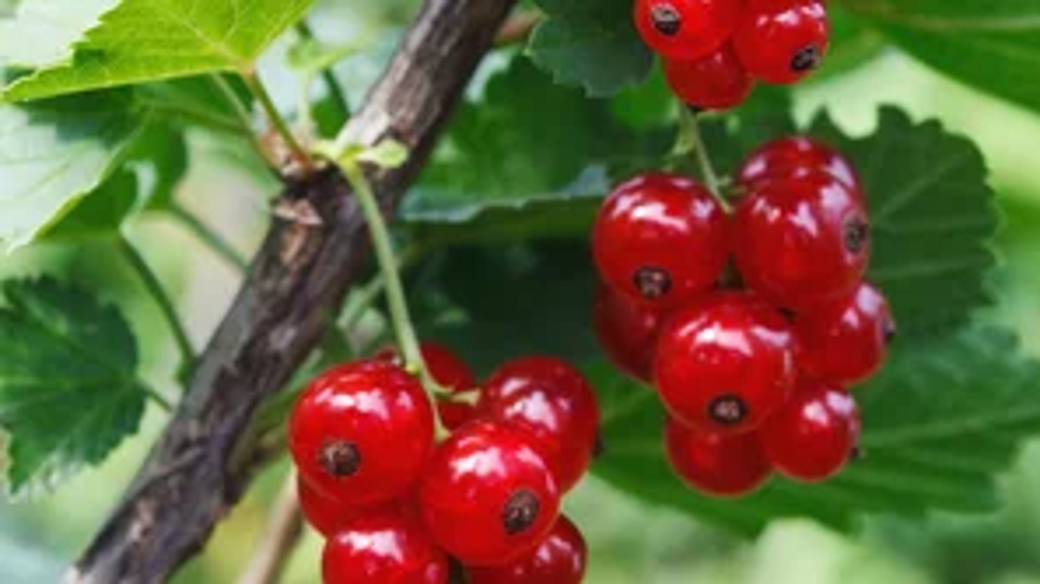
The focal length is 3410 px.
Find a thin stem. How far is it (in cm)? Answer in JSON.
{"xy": [162, 305], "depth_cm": 27.7}
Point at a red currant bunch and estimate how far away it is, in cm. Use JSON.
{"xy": [449, 526], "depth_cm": 24.1}
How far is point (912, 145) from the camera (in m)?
0.277
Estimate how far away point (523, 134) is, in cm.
28.0
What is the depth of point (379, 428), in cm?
24.1
